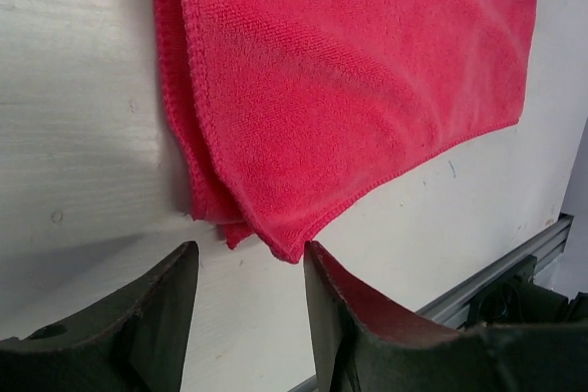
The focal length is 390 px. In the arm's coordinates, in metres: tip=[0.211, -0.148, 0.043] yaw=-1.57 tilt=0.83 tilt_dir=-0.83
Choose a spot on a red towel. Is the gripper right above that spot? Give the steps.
Red towel: at (328, 61)
Where the gripper would land: (217, 223)
Error right in the picture ≈ 0.062 m
Error up in the picture ≈ 0.065 m
Picture right, in the arm's axes = (cos(yaw), sin(yaw)) = (cos(-1.57), sin(-1.57)) = (0.001, -1.000)
Picture up, in the arm's axes = (-sin(yaw), cos(yaw)) = (1.000, 0.001)
Move = error right · picture right + error up · picture up = 0.062 · (0.001, -1.000) + 0.065 · (1.000, 0.001) = (0.065, -0.062) m
Goal = tip + move = (0.211, -0.148) + (0.065, -0.062) = (0.276, -0.210) m
Length of the move = √(0.065² + (-0.062)²) = 0.090 m
Lined up (within 0.02 m)? 0.090 ≥ 0.02, so no
